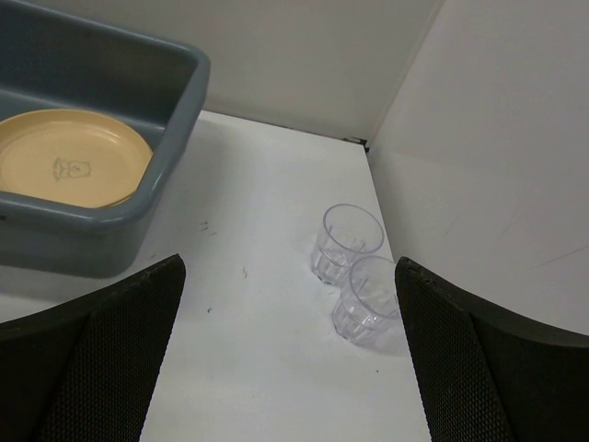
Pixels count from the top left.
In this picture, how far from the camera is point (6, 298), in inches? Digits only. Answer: 14.7
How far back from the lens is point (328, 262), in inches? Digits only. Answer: 18.6
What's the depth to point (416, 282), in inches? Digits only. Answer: 4.8
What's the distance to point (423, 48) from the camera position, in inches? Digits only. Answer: 25.0
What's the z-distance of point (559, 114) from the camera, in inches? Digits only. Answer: 13.7
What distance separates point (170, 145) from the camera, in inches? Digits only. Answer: 15.0
